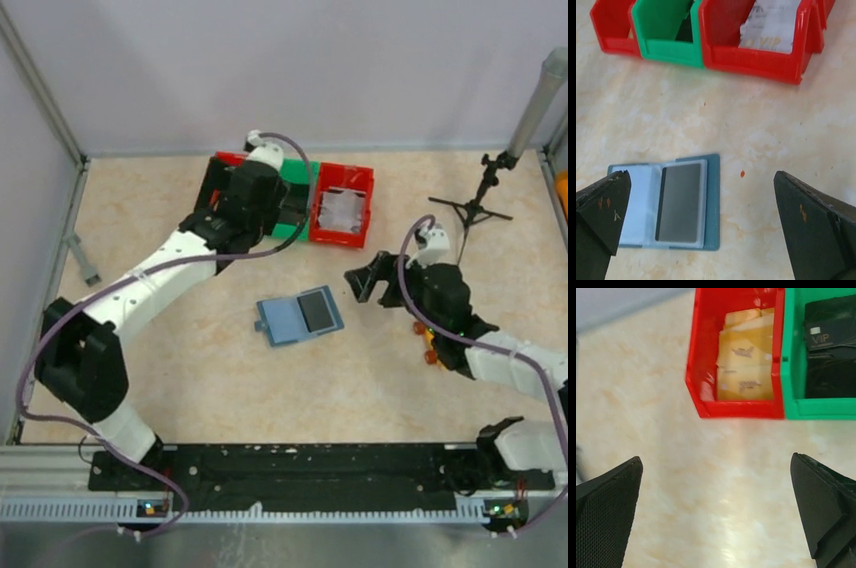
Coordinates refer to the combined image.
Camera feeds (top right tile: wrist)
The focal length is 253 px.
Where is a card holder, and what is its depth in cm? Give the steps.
Pixel: (637, 204)
Opposite edges: (663, 162), (663, 248)
Size in pixels = 248 - 162 = 86 px
Physical size ≈ 10.0 cm
Depth = focal length × physical size / size in pixels = 253 × 10.0 / 86 = 29.4 cm
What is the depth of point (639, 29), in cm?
35.1
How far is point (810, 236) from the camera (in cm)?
9.8
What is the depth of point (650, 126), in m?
0.36
